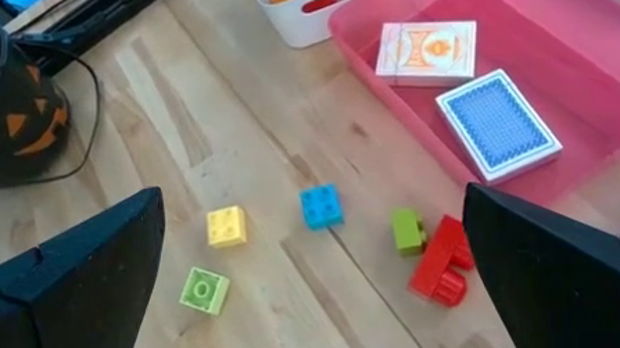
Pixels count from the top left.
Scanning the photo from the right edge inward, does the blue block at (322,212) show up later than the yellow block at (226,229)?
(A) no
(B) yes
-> (A) no
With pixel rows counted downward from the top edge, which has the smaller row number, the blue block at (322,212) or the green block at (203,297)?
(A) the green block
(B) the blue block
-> (B) the blue block
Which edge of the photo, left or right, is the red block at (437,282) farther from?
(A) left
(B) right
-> (A) left
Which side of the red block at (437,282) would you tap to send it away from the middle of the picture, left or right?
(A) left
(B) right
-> (A) left
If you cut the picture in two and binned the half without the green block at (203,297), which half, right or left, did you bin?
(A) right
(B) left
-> (A) right
